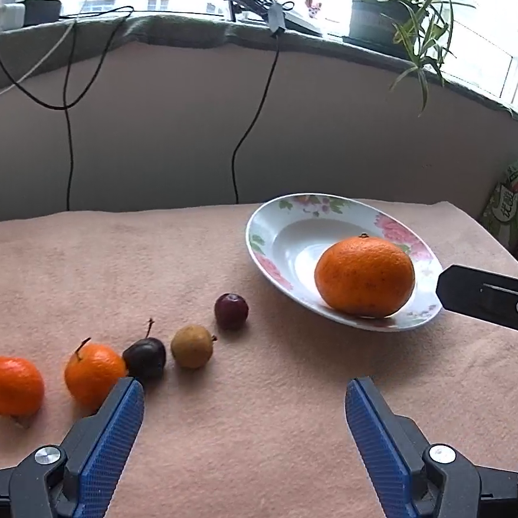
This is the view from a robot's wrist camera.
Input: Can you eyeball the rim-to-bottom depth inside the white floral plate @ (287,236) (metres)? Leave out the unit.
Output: 0.027
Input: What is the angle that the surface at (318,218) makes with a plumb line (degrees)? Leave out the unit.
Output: 58
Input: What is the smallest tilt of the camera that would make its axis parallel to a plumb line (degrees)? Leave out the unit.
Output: 54
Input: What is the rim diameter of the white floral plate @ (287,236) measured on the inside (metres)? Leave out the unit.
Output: 0.161
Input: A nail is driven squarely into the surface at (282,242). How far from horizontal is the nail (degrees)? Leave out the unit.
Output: 57
